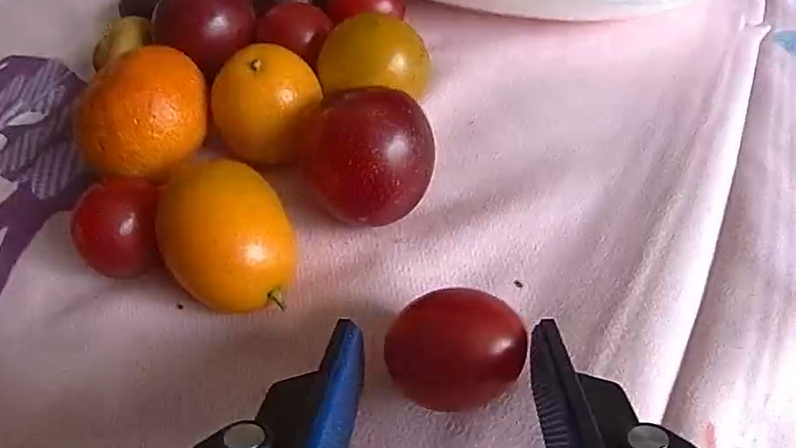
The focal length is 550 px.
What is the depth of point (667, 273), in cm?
15.3
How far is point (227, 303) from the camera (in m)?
0.123
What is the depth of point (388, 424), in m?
0.122
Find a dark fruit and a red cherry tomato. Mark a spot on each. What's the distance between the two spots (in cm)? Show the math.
Dark fruit: pixel (368, 147), depth ≈ 13.6 cm
Red cherry tomato: pixel (112, 222), depth ≈ 12.4 cm
Gap in the image plane ≈ 7.0 cm
Depth gap = 13.6 − 12.4 = 1.2 cm
Total distance = √(gap in the image plane² + depth gap²) = √(7.0² + 1.2²) = 7.1 cm
